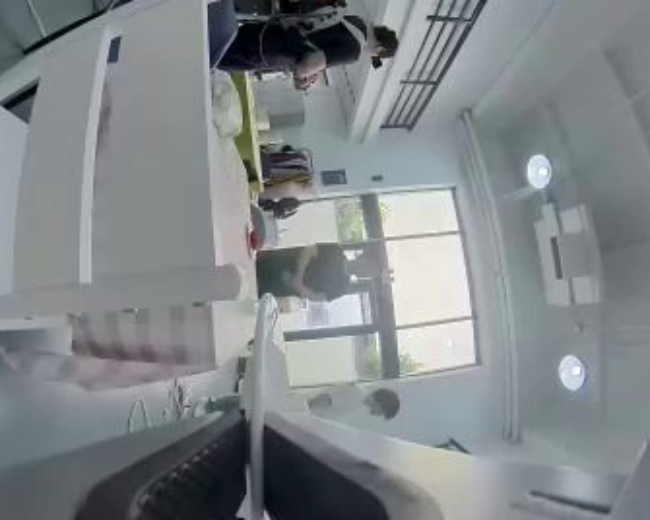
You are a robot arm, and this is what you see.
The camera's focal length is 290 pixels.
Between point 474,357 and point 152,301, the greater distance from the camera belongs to point 474,357.
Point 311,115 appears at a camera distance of 5.41 m.
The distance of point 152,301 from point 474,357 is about 6.45 m.
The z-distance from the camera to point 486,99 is 4.91 m.
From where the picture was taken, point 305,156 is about 4.95 m away.
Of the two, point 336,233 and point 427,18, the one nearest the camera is point 427,18.
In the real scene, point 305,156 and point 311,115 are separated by 1.10 m, point to point.
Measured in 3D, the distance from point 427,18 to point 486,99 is 2.45 m.
